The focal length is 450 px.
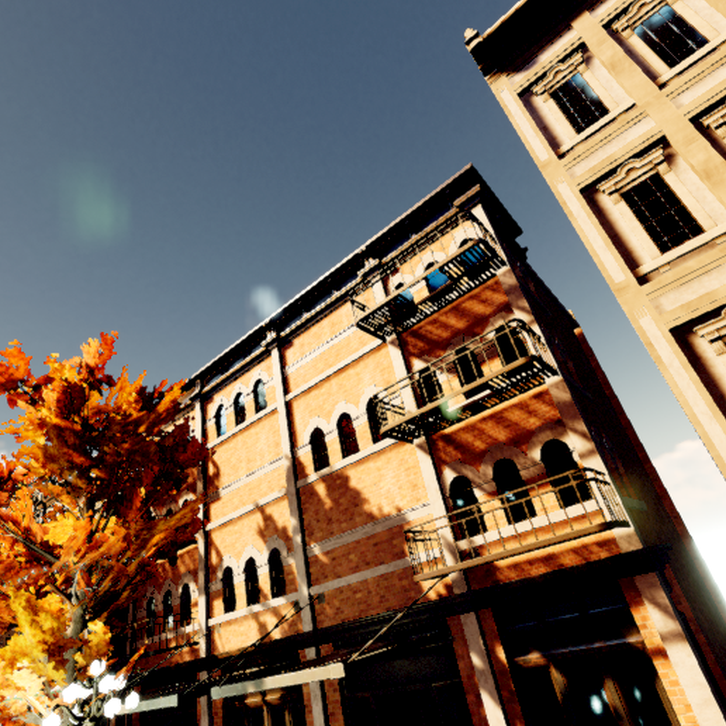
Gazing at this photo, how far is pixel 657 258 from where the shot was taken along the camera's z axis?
22.2 ft

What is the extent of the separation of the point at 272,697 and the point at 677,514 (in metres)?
12.4

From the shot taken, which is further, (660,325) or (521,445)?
(521,445)

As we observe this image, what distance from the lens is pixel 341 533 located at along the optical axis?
33.9 feet

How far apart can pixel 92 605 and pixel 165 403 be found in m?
4.70

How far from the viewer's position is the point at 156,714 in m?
13.0

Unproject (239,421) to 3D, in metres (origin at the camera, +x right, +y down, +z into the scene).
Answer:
(-3.90, 1.86, 14.38)

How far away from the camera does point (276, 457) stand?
1254 centimetres

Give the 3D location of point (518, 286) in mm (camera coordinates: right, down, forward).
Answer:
(3154, -1551, 9067)

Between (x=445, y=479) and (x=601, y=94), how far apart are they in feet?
25.6

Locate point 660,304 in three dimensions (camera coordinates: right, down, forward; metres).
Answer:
(4.38, -0.86, 6.54)

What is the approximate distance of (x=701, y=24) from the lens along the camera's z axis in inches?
290

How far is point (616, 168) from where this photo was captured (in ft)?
24.8

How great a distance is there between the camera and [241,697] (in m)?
11.2

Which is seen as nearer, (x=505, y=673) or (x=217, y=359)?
(x=505, y=673)

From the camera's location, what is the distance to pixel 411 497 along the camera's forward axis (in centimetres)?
949

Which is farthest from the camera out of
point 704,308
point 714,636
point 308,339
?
point 308,339

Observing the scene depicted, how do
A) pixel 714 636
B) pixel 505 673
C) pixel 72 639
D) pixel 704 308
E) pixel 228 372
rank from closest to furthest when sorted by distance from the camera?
1. pixel 704 308
2. pixel 505 673
3. pixel 72 639
4. pixel 714 636
5. pixel 228 372

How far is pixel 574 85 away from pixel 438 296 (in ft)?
16.1

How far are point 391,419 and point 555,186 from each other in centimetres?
579

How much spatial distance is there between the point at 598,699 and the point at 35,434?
1138 centimetres

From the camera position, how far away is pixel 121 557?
360 inches
